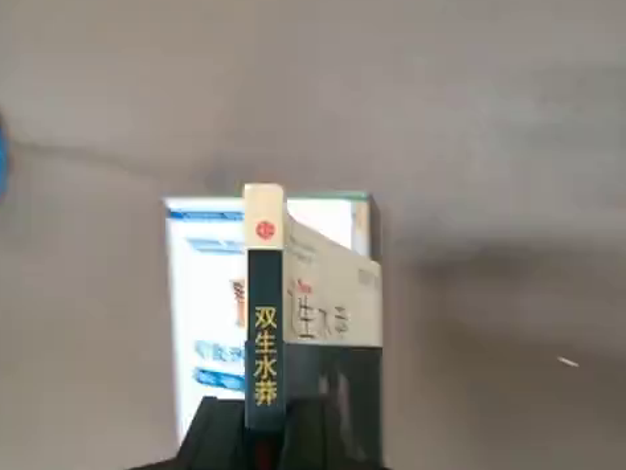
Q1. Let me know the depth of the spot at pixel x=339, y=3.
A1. 16.1 inches.

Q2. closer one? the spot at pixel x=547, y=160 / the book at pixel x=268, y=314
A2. The book at pixel x=268, y=314.

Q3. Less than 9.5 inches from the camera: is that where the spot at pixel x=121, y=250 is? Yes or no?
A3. No.

